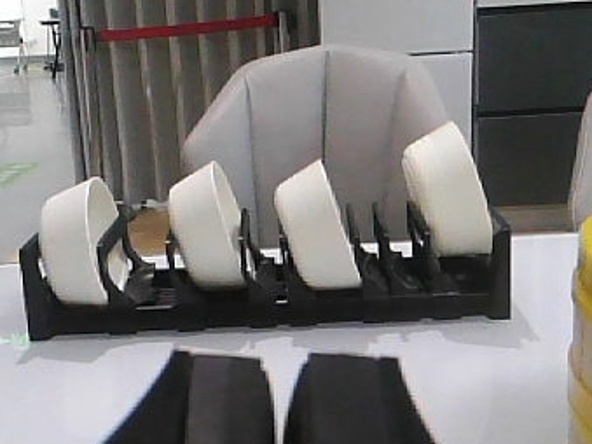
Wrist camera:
(1) Report the depth value at point 423,161. A rough figure will do.
Solution: 73 cm
(2) Relative to the camera, is point 577,355 nearer than point 175,301? (Y/N)
Solution: Y
(3) Say which is nearer to the lens: point 458,355 or point 357,388.
Solution: point 357,388
